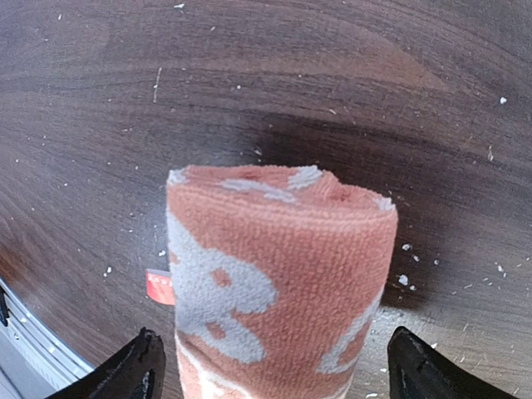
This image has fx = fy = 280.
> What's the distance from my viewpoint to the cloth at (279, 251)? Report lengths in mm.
Roughly 69 mm
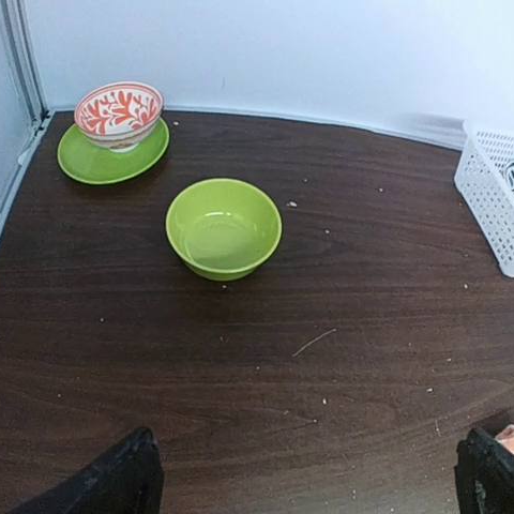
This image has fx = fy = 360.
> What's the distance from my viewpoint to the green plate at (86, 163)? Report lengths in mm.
Roughly 388 mm
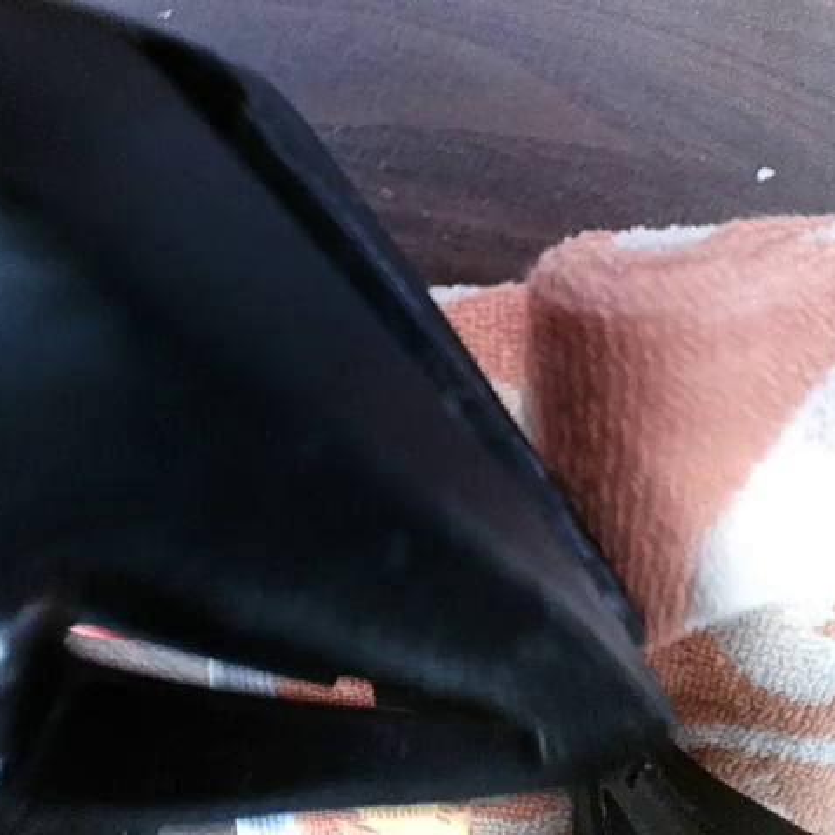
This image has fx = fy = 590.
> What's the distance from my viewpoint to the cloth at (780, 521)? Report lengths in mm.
Roughly 52 mm
